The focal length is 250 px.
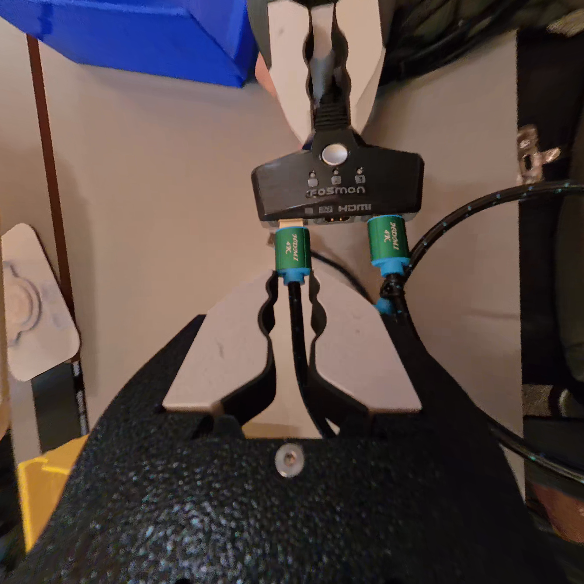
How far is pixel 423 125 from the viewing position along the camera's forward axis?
0.828 ft

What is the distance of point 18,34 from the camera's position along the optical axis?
1.189ft

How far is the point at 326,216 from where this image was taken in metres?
0.142

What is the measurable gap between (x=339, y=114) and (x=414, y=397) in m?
0.168

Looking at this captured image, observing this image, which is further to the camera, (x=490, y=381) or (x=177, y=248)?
(x=177, y=248)

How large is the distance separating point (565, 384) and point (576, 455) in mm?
69

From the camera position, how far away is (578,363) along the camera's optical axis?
23.9 centimetres

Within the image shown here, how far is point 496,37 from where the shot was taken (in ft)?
0.760

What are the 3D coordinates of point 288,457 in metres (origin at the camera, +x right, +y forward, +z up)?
(-0.001, 0.052, -0.035)

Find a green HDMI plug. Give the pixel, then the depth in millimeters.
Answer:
(292, 249), 130 millimeters

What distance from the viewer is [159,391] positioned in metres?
0.066

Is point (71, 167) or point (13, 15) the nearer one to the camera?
point (13, 15)

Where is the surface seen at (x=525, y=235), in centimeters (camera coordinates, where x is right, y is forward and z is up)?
(24.8, 26.1, 6.0)

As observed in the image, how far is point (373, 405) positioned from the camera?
63 millimetres

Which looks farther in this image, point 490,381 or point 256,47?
point 256,47

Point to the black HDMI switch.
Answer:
(336, 186)

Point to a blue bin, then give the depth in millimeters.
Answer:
(142,38), 241 millimeters

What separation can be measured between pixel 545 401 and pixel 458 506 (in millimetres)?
1115

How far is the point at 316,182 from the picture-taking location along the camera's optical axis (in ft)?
0.471

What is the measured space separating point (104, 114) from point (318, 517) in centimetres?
48.9
